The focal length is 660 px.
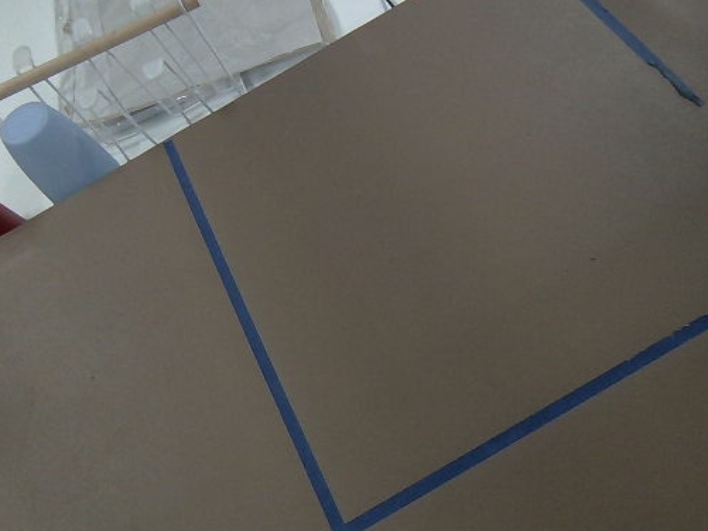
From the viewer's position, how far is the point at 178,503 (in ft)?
1.640

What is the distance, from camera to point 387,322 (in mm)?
515

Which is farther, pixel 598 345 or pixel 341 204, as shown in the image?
pixel 341 204

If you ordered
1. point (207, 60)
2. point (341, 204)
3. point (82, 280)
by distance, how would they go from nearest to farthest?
point (341, 204)
point (82, 280)
point (207, 60)

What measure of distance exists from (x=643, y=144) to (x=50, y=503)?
550 mm

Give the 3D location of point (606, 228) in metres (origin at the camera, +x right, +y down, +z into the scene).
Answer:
(0.193, -0.029, 0.499)

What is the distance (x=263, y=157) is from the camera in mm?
608

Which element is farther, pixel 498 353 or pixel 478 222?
pixel 478 222

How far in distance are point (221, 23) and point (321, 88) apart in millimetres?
275

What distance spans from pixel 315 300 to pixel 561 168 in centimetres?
22.6

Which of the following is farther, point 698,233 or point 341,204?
point 341,204

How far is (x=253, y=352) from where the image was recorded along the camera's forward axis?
20.99 inches

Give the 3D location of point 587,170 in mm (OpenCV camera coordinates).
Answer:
(186, -76, 522)

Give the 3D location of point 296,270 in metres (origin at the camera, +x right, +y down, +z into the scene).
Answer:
(-0.049, 0.004, 0.553)

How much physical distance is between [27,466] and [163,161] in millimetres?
293

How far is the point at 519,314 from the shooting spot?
0.491 m

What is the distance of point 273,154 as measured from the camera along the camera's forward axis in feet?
1.988

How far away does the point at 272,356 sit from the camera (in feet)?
1.733

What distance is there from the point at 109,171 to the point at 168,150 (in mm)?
86

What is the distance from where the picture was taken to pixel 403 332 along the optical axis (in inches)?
19.99

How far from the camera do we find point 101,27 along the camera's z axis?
0.879m

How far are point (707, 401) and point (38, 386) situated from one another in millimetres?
525

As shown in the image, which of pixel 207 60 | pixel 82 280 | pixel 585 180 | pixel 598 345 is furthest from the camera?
pixel 207 60
